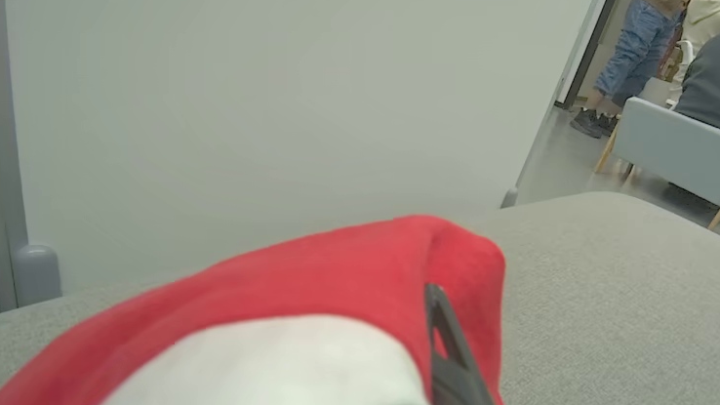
**Which is closer to where the photo was taken from, the point at (61, 179) or the point at (447, 112)?**
the point at (61, 179)

**Which is closer to where the photo was taken from, the point at (32, 29) or the point at (714, 365)?**
the point at (714, 365)

**Which is closer to where the photo was taken from, the point at (453, 126) or the point at (211, 63)?**
the point at (211, 63)

**I want to know how far the point at (453, 126) is from the point at (447, 112). No need to be exact.**
4 centimetres

**the depth at the point at (423, 106)? No need to be exact.**
81 centimetres

**What distance is there between the point at (32, 29) and the point at (61, 179)? No need to be exact.**
15 centimetres

**What is the Euclidean distance between the point at (211, 63) and the point at (423, 106)? No need to be exact.**
37 centimetres

